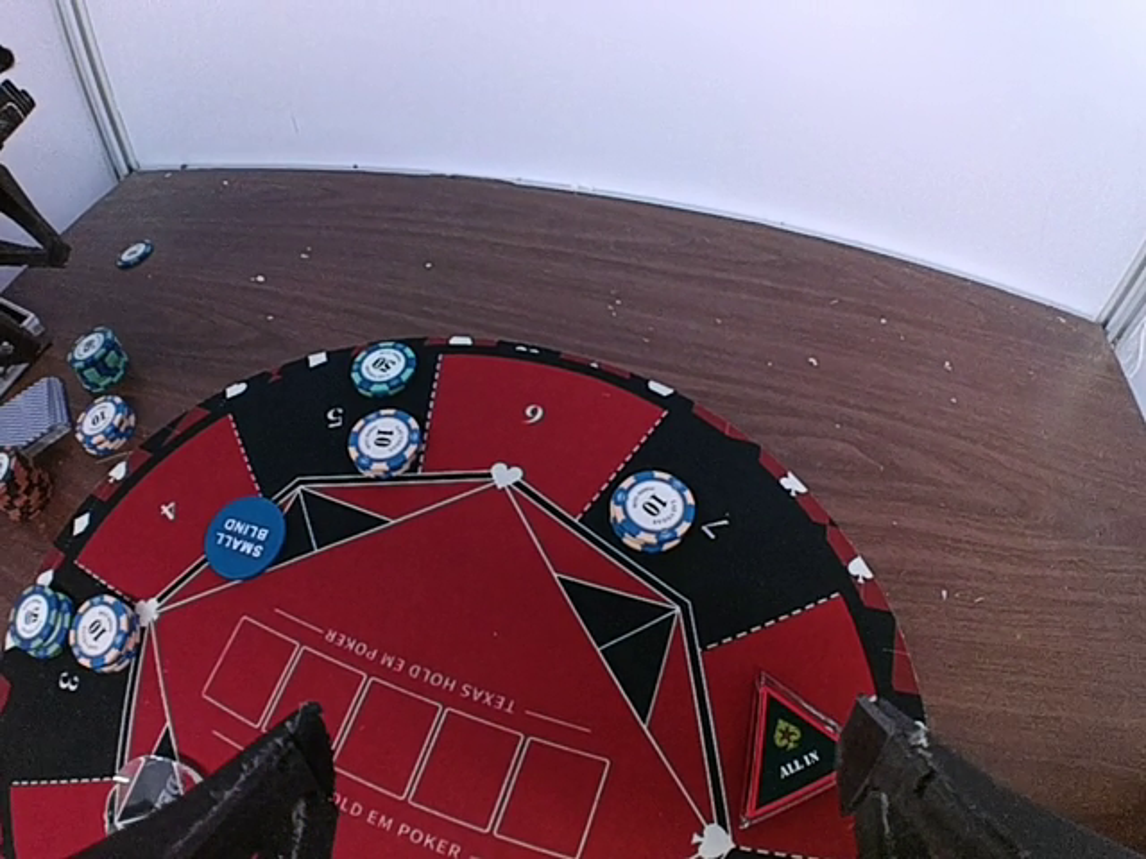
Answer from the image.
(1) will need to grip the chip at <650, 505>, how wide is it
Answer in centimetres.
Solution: 4.2 centimetres
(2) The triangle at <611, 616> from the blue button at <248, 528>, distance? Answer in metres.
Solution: 0.190 metres
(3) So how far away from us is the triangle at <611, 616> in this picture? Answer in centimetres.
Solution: 26.6 centimetres
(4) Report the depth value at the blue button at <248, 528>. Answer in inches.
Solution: 11.0 inches
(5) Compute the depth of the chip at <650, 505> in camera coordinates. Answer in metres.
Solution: 0.293 metres
